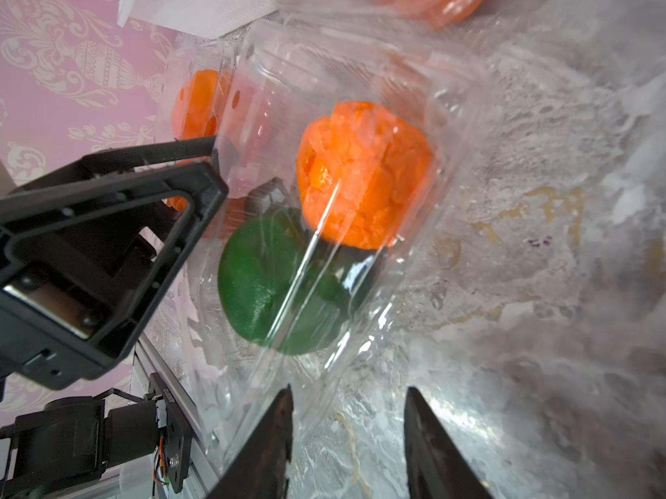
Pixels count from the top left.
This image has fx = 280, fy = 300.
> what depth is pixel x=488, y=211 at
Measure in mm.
About 116 mm.
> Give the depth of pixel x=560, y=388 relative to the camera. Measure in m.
Somewhere near 0.094 m.
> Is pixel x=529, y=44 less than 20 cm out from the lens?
yes
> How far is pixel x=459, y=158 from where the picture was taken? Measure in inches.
5.0 in, roughly.
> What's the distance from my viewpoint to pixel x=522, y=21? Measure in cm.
It's 11.2 cm away.
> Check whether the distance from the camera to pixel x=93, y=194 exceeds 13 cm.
no
